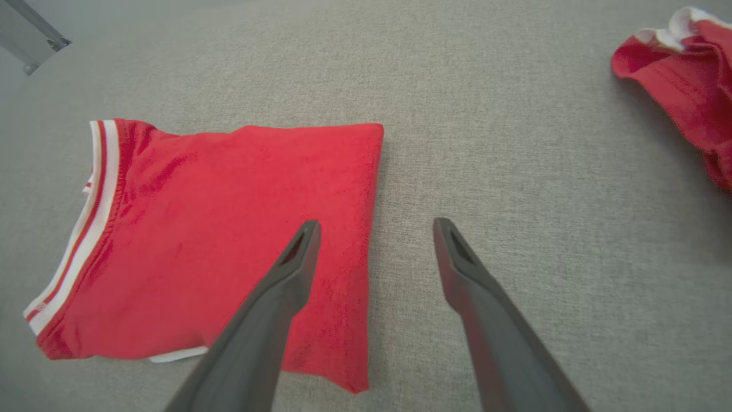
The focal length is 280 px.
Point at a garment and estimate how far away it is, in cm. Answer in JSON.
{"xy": [228, 228], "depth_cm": 17.5}
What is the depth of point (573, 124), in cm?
18.2
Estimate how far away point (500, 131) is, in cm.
19.0
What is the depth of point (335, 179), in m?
0.170
